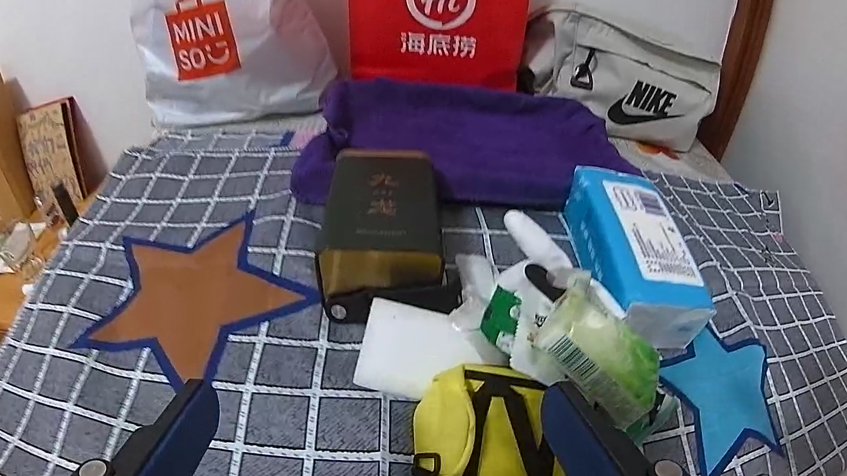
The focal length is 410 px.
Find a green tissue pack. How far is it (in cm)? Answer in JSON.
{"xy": [599, 353], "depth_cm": 18.0}
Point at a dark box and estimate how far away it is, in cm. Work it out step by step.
Location: (380, 221)
Opposite edges: (322, 227), (439, 215)
Size in the image = √((439 - 322)² + (227 - 215)²) = 118 px
Physical size ≈ 7.6 cm
Distance = focal length × physical size / size in the image = 410 × 7.6 / 118 = 26.4 cm
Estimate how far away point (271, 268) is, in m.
0.31
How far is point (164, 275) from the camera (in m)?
0.30
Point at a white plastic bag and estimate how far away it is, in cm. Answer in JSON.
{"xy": [213, 7], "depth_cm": 34.2}
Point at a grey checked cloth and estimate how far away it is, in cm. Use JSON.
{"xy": [279, 447], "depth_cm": 21.6}
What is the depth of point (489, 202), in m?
0.37
